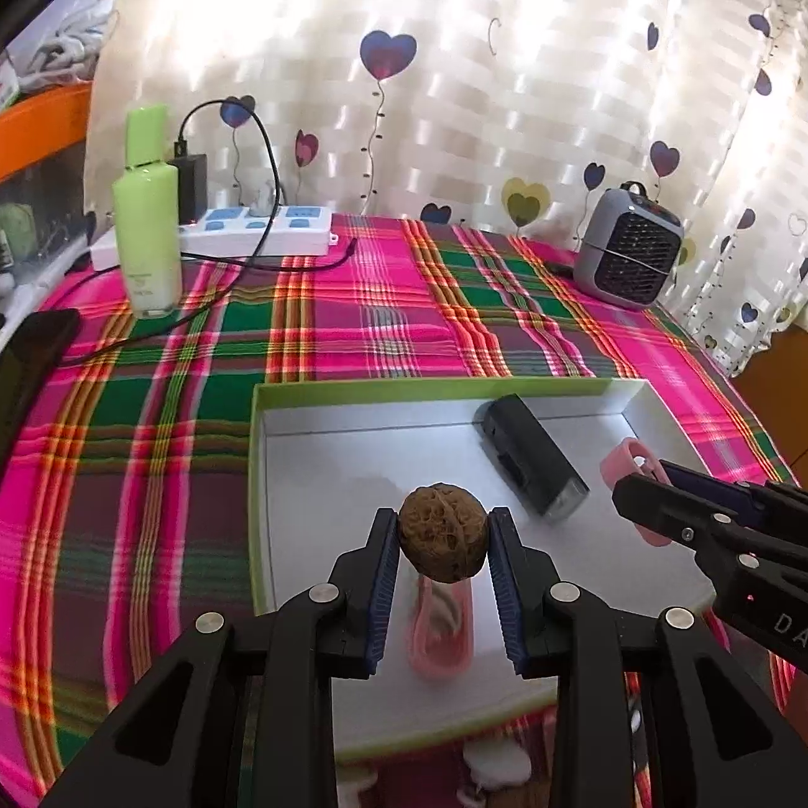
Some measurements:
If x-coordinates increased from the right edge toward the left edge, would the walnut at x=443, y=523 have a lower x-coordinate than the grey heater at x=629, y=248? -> No
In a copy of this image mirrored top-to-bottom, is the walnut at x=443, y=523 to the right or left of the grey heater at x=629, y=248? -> Left
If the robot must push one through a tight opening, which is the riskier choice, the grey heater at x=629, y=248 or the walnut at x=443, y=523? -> The grey heater
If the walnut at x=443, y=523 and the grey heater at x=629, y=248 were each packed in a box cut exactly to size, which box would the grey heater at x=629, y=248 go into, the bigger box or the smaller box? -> The bigger box
